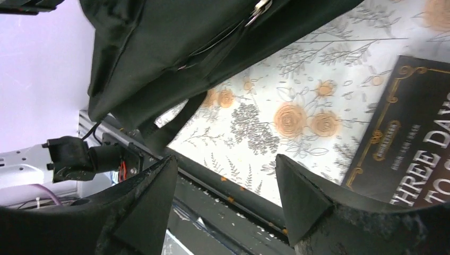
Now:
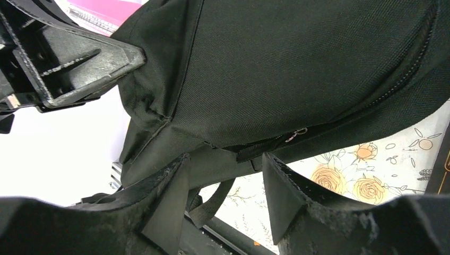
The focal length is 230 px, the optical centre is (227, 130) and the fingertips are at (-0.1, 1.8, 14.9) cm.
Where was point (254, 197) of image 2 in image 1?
[222, 136]
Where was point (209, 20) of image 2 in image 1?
out of view
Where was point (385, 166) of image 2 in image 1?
[341, 101]
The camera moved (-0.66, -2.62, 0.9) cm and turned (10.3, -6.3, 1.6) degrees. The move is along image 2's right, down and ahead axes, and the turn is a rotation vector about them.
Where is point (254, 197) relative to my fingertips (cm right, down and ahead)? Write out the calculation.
In image 1: (222, 136)
Lens distortion: small
Without the rotation = (222, 136) rotated by (-10.3, 6.3, -1.6) degrees = (248, 178)
Disparity in y = 178 - 197 = -19 px
Pixels from centre = 178 - 130 = 48 px
Depth = (focal length * move down - pixels from centre * move ahead) / disparity = (230 * (-2.62) - 48 * 0.9) / (-19) = (-602.6 - 43.2) / (-19) = -645.8 / (-19) = 34.0 cm
Right of the camera = (x - centre x) * depth / focal length = (254 - 227) * 34.0 / 230 = 4.0 cm
Down from the camera = (y - centre y) * depth / focal length = (197 - 130) * 34.0 / 230 = 9.9 cm
Offset = (right, down, depth) - fingertips = (4.0, 9.9, 34.0) - (-0.1, 1.8, 14.9) = (4.1, 8.1, 19.1) cm
Between the fingers? no
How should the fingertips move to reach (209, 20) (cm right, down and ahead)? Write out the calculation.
In image 1: out of view, so can't triangulate
Estimated depth: about 20.1 cm
Right of the camera = (x - centre x) * depth / focal length = (209 - 227) * 20.1 / 230 = -1.6 cm
Down from the camera = (y - centre y) * depth / focal length = (20 - 130) * 20.1 / 230 = -9.6 cm
Offset = (right, down, depth) - fingertips = (-1.6, -9.6, 20.1) - (-0.1, 1.8, 14.9) = (-1.5, -11.4, 5.2) cm
Between the fingers? no
